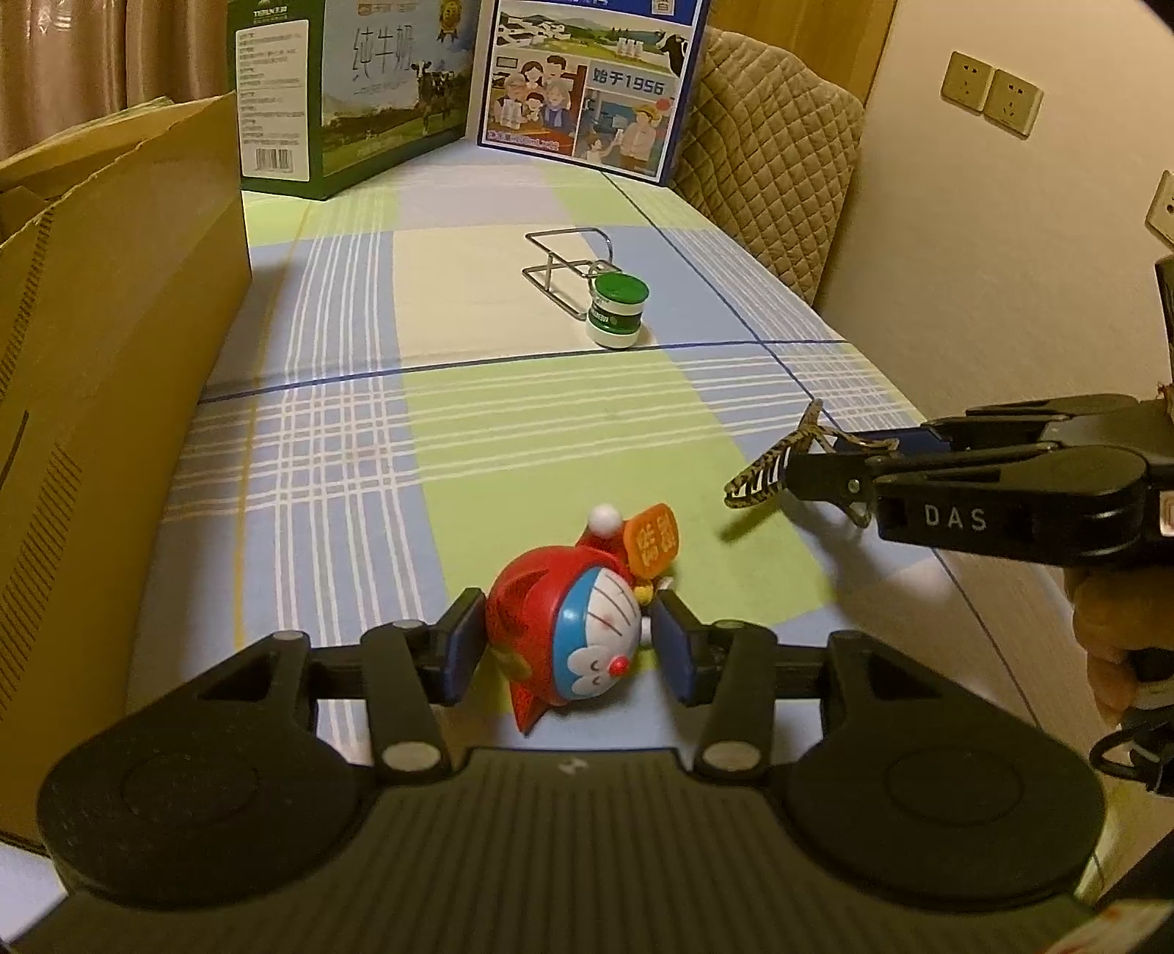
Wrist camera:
What camera-frame translation would place the large cardboard box at pixel (124, 253) exactly where the toy at pixel (564, 621) is (left/right, up/down, forward/back)?
Answer:
right: 15.5 cm, down: 11.2 cm, back: 0.2 cm
Does the toy have a width below 2 cm?
Answer:
no
